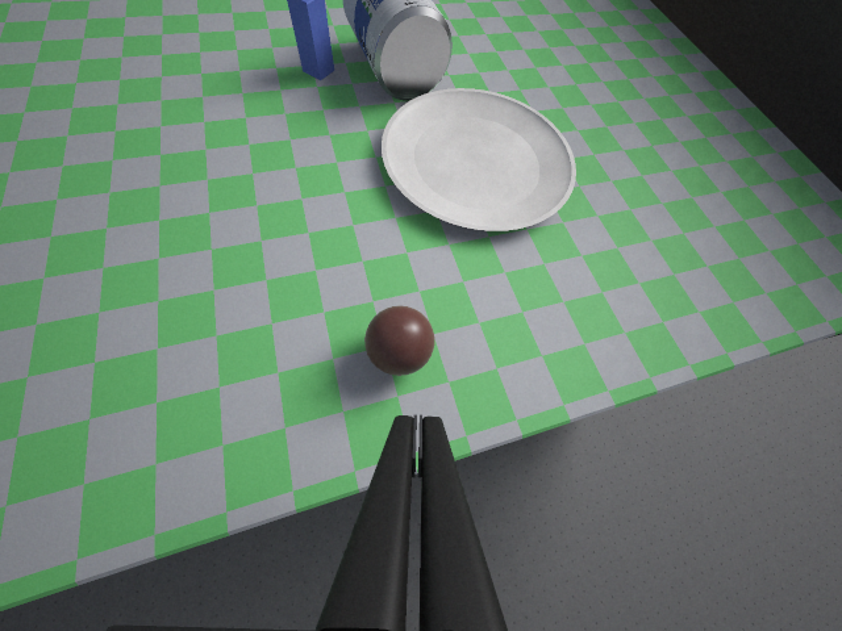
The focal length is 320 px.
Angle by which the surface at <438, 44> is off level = 90 deg
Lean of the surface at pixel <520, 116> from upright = 69 deg
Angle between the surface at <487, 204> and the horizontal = 2 deg
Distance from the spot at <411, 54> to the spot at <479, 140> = 9.2 cm
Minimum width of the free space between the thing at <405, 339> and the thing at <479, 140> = 8.6 cm
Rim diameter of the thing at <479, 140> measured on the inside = 16.5 cm
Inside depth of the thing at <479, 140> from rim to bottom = 0.9 cm
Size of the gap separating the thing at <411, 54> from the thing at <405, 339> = 22.6 cm
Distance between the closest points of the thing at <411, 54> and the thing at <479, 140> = 0.6 cm
